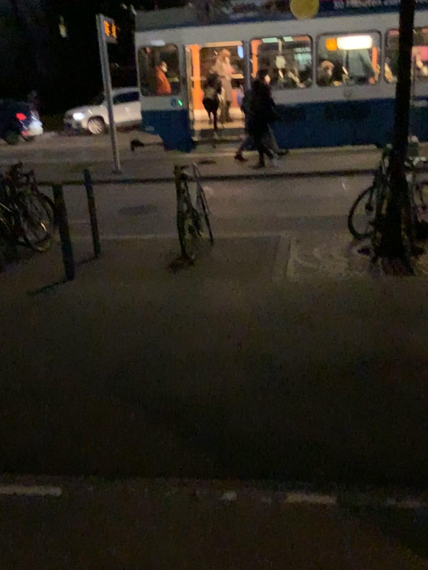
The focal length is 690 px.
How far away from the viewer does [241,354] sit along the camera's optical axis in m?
4.45

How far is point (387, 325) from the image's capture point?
16.1ft

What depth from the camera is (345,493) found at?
269cm

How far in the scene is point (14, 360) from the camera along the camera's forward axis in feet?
14.8

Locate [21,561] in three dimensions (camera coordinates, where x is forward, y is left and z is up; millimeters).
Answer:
(2245, 649, -933)

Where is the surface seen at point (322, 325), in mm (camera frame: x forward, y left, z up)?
(4937, -779, -294)

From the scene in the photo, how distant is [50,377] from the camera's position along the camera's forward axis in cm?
423

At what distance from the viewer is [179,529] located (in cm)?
239

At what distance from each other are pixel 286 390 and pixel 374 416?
56 centimetres

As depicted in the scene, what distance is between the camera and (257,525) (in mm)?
2387

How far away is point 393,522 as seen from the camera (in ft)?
7.76

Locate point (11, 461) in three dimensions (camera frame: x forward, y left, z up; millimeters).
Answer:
(3188, 960, -837)

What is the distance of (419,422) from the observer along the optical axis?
3.44 meters
